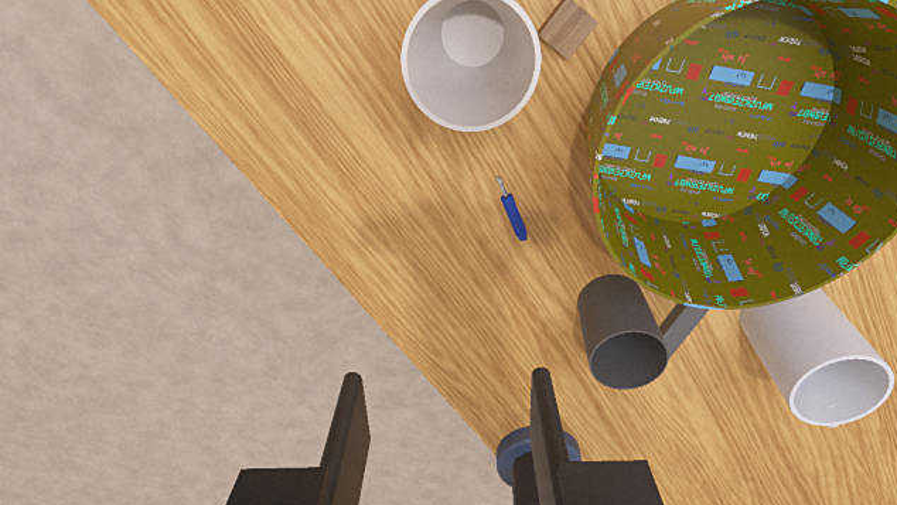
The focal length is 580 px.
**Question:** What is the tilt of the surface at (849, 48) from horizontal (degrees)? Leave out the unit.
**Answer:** 83

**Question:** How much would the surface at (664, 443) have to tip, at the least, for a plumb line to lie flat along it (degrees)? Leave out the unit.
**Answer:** 90

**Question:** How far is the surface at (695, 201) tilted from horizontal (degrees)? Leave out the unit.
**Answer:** 0

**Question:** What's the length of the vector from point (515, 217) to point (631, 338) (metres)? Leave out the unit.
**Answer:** 0.152

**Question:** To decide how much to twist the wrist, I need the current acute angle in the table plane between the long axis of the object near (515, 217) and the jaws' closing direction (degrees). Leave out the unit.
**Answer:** 69

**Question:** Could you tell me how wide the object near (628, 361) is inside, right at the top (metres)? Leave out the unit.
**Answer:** 0.057

